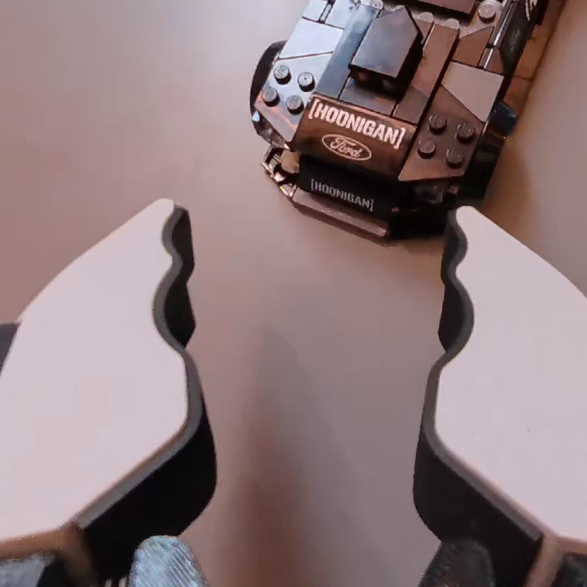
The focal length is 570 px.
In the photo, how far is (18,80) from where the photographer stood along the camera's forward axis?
0.220m

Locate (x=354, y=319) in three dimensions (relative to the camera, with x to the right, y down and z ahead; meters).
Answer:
(0.019, 0.007, 0.175)

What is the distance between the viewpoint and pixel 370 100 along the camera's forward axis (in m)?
0.156

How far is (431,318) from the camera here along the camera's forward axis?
0.557ft

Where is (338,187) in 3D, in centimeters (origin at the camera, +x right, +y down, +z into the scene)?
(1.4, -3.2, 16.6)

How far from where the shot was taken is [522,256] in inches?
4.12

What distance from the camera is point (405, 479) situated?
0.162 meters

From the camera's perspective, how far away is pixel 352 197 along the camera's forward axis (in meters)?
0.165

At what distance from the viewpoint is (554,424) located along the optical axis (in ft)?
0.243

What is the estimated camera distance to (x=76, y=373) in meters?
0.083

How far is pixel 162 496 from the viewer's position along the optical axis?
7.1 cm
